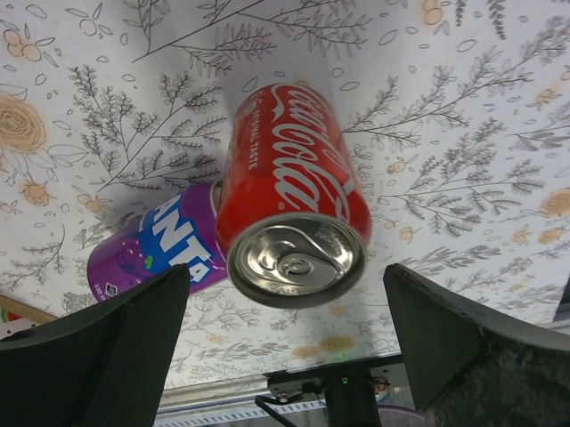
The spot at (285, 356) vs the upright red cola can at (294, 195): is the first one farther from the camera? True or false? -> True
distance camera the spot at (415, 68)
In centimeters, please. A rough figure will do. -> 20 centimeters
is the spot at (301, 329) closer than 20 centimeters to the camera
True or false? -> False
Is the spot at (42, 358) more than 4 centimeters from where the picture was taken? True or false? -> True
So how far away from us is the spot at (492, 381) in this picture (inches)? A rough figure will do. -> 3 inches
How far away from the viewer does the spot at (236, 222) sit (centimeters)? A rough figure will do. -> 13 centimeters
